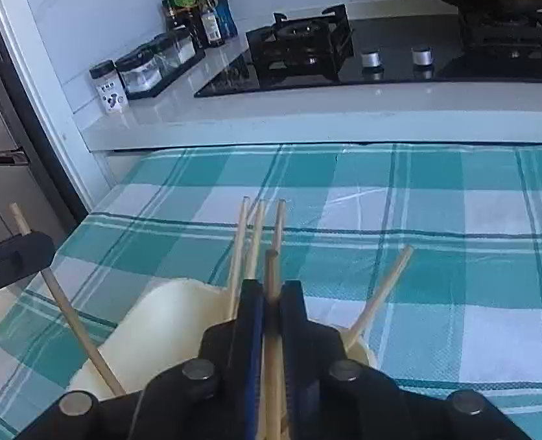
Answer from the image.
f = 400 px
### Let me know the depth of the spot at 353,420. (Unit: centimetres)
6.9 centimetres

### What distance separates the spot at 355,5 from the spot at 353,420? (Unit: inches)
41.9 inches

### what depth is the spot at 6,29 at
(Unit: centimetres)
55.9 centimetres

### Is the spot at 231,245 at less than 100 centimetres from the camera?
yes

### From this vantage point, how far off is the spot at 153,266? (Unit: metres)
0.478 metres

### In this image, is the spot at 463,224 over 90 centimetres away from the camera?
no

